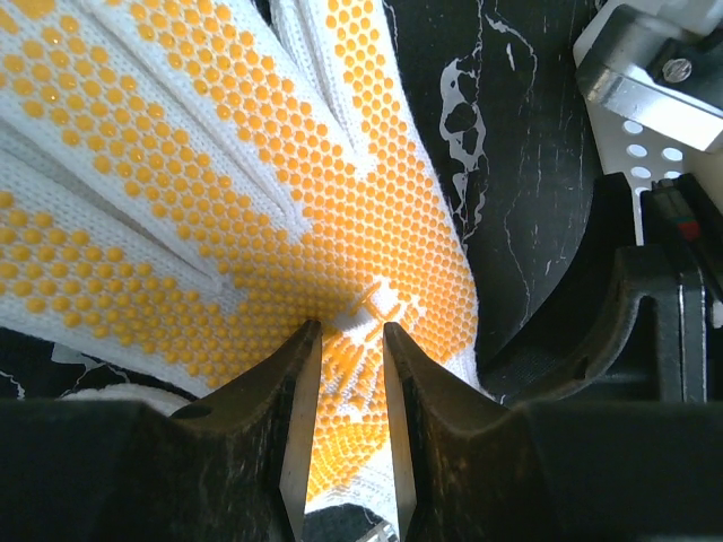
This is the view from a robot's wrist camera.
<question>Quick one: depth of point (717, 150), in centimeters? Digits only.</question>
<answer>14.2</answer>
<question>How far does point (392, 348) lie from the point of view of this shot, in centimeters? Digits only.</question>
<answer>11.6</answer>
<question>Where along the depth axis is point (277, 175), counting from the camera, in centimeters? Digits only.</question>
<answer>11.9</answer>
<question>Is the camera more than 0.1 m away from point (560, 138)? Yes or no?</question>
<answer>Yes</answer>
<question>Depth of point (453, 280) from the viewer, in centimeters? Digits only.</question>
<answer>17.2</answer>
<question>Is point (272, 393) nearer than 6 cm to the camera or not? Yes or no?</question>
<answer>No</answer>
